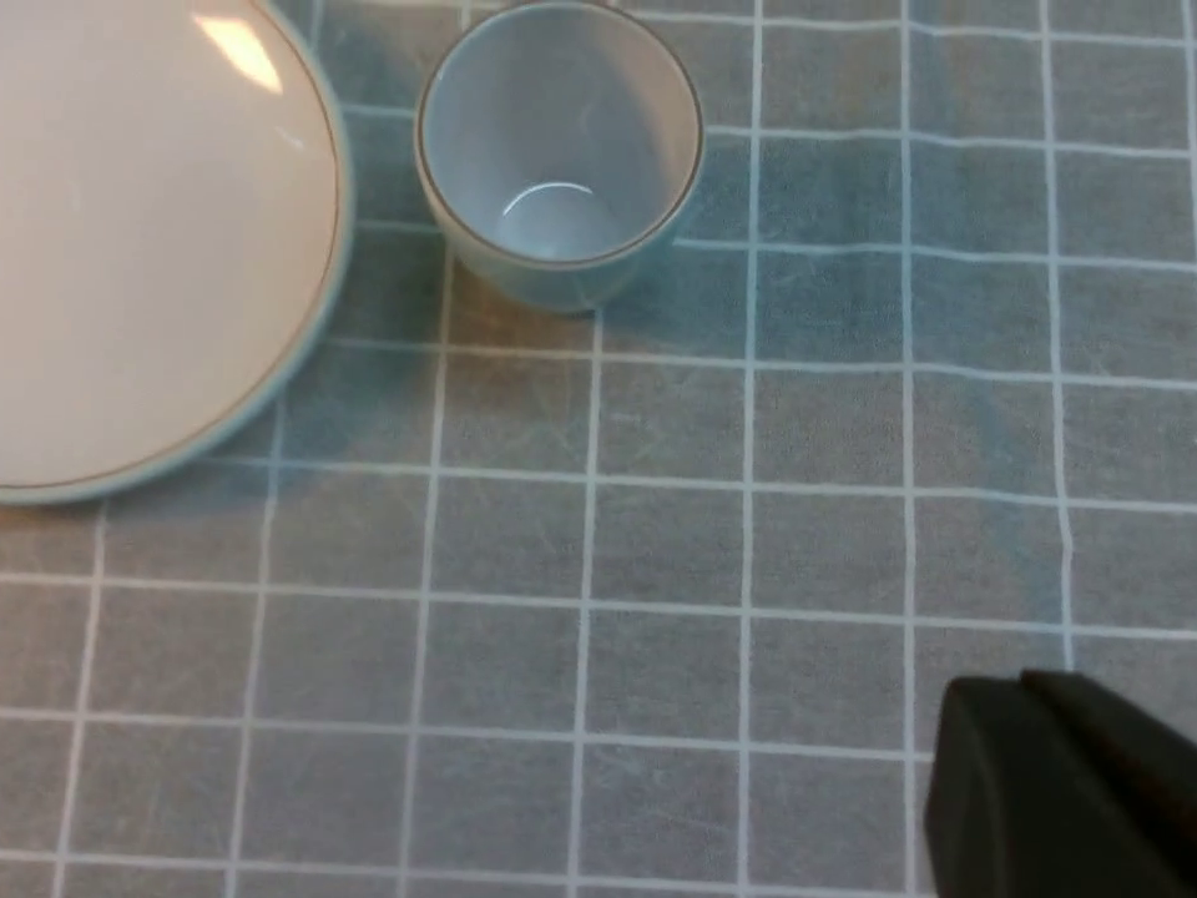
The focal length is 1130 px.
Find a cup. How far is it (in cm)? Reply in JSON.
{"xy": [556, 149], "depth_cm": 35.3}
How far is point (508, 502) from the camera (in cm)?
34.7
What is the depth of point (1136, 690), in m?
0.341
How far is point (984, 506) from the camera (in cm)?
35.0
